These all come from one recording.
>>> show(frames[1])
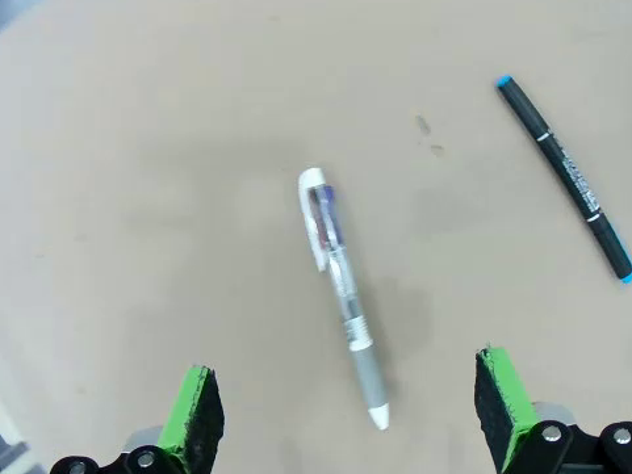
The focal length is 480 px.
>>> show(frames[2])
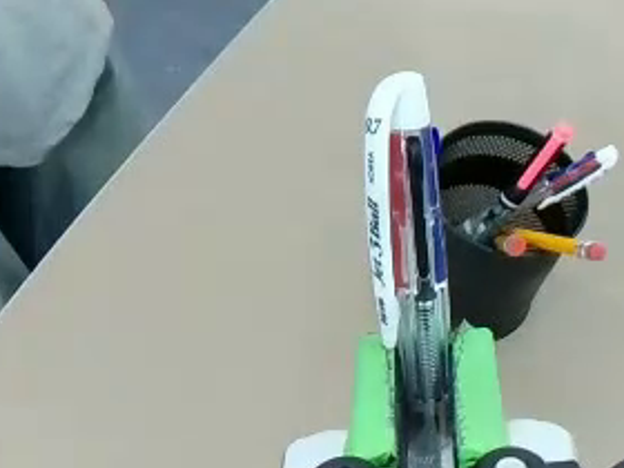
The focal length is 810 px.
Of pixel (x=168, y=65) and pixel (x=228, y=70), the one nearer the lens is pixel (x=228, y=70).
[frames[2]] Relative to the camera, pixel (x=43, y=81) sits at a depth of 0.592 m.
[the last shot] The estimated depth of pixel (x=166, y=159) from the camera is 0.495 m.
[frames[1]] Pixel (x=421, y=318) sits 0.241 m from the camera.
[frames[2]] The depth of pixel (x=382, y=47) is 0.562 m.
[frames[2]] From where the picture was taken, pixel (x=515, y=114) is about 0.537 m away.
